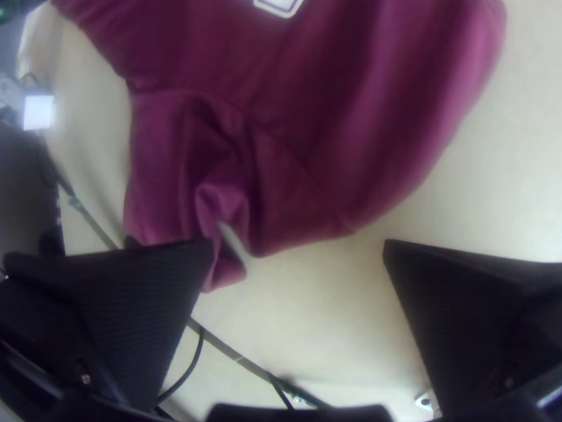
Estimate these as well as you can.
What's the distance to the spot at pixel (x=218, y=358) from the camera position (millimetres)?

261 mm

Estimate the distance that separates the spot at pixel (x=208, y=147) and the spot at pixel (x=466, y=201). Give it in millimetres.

161 mm

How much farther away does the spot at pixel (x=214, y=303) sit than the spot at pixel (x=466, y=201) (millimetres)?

106 mm

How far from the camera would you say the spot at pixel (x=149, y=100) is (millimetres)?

195 mm

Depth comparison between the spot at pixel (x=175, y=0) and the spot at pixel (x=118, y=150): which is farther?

the spot at pixel (x=118, y=150)

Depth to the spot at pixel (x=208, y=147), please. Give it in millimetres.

179 mm

